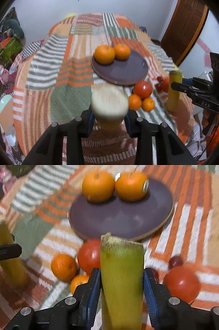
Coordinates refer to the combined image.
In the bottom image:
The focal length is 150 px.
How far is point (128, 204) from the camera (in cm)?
27.6
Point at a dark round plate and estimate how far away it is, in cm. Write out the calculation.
Location: (122, 218)
Endpoints: (70, 226), (173, 201)
Size in pixels = sqrt((173 - 70)^2 + (226 - 201)^2) = 106 px
True size ≈ 17.9 cm
Distance = focal length * true size / size in pixels = 150 * 17.9 / 106 = 25.3 cm
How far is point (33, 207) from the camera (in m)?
0.33
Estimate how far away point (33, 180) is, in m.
0.37
